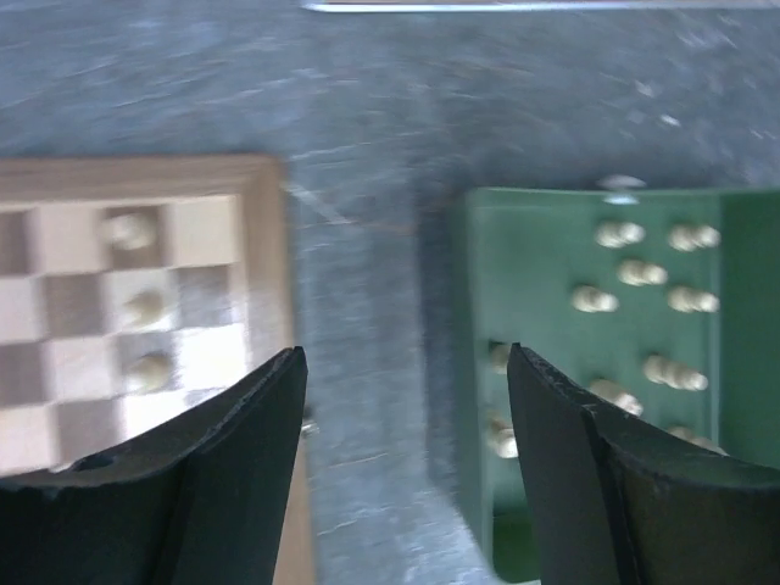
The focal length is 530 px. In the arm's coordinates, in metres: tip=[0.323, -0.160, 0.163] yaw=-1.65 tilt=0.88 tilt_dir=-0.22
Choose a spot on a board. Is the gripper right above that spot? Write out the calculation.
Board: pixel (15, 346)
Going straight down, the gripper lands at: (361, 322)
Error right in the picture ≈ -0.166 m
Error up in the picture ≈ -0.008 m
Picture right, in the arm's axes = (cos(yaw), sin(yaw)) = (cos(-1.65), sin(-1.65)) = (-0.079, -0.997)
Picture up, in the arm's axes = (-sin(yaw), cos(yaw)) = (0.997, -0.079)
Move = error right · picture right + error up · picture up = -0.166 · (-0.079, -0.997) + (-0.008) · (0.997, -0.079) = (0.005, 0.166) m
Goal = tip + move = (0.323, -0.160) + (0.005, 0.166) = (0.328, 0.006) m
Length of the move = √(0.005² + 0.166²) = 0.166 m
Lined up (within 0.02 m)? 0.166 ≥ 0.02, so no
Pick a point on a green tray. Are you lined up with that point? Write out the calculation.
Green tray: pixel (531, 255)
Going straight down, the gripper lands at: (361, 322)
Error right in the picture ≈ 0.101 m
Error up in the picture ≈ 0.039 m
Picture right, in the arm's axes = (cos(yaw), sin(yaw)) = (cos(-1.65), sin(-1.65)) = (-0.079, -0.997)
Picture up, in the arm's axes = (-sin(yaw), cos(yaw)) = (0.997, -0.079)
Move = error right · picture right + error up · picture up = 0.101 · (-0.079, -0.997) + 0.039 · (0.997, -0.079) = (0.031, -0.104) m
Goal = tip + move = (0.323, -0.160) + (0.031, -0.104) = (0.354, -0.264) m
Length of the move = √(0.031² + (-0.104)²) = 0.109 m
Lined up (within 0.02 m)? 0.109 ≥ 0.02, so no
